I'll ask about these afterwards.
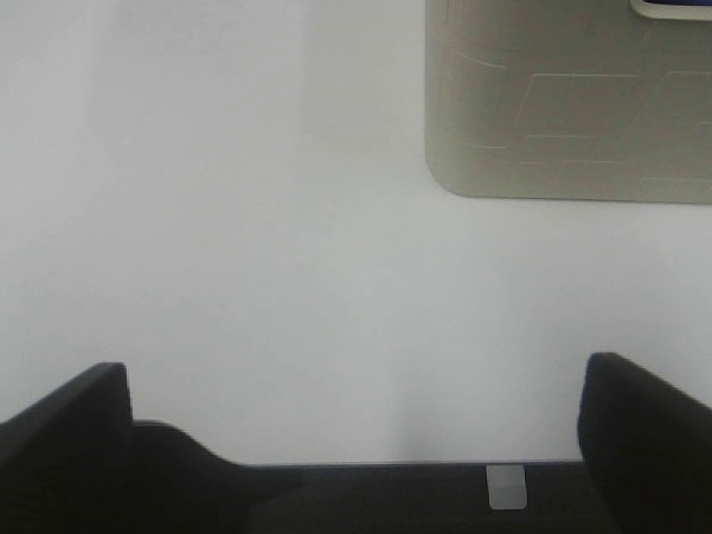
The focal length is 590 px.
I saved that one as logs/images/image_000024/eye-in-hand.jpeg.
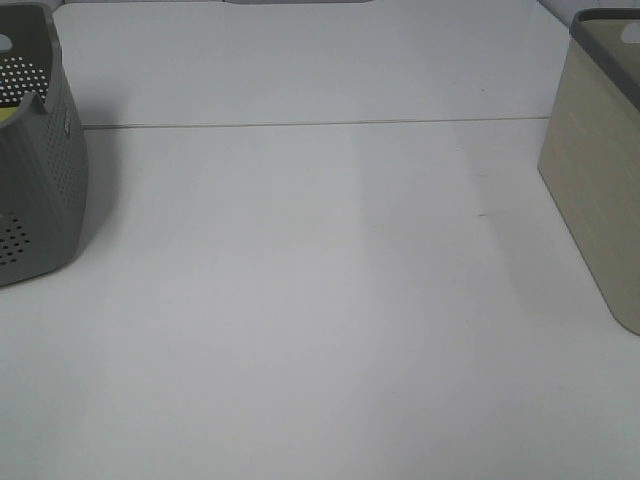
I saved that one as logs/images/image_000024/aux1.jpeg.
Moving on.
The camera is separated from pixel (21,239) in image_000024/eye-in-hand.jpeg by 325 mm.
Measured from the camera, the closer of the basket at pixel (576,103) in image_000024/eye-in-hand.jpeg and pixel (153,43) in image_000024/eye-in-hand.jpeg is the basket at pixel (576,103) in image_000024/eye-in-hand.jpeg.
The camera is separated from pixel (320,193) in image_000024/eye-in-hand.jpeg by 336 mm.
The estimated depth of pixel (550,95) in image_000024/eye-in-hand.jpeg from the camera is 241 mm.
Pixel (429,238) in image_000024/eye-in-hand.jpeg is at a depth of 324 mm.
